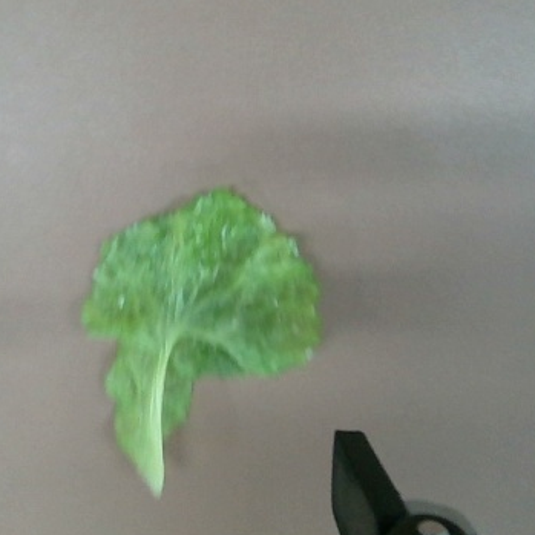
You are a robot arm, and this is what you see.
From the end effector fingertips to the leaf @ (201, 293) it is 16.8 centimetres.
